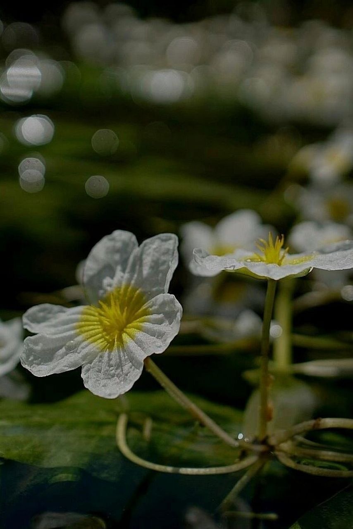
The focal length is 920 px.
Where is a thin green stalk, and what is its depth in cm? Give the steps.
Pixel: (265, 361)
Endpoints: (260, 440), (270, 280)
Apparent size = √((270 − 260)² + (440 − 280)²) = 160 px
Real size ≈ 2.3 cm
Distance = focal length × real size / apparent size = 920 × 2.3 / 160 = 13.2 cm
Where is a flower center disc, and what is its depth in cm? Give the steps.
Pixel: (114, 318)
Endpoints: (85, 339), (145, 296)
Apparent size = √((145 − 85)² + (339 − 296)²) = 74 px
Real size ≈ 1.1 cm
Distance = focal length × real size / apparent size = 920 × 1.1 / 74 = 13.7 cm
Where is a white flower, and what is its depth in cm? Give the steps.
Pixel: (109, 315)
Endpoints: (41, 376), (176, 236)
Apparent size = √((176 − 41)² + (376 − 236)²) = 194 px
Real size ≈ 2.8 cm
Distance = focal length × real size / apparent size = 920 × 2.8 / 194 = 13.3 cm
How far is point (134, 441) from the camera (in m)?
0.142
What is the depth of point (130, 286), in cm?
13.8
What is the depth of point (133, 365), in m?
0.126
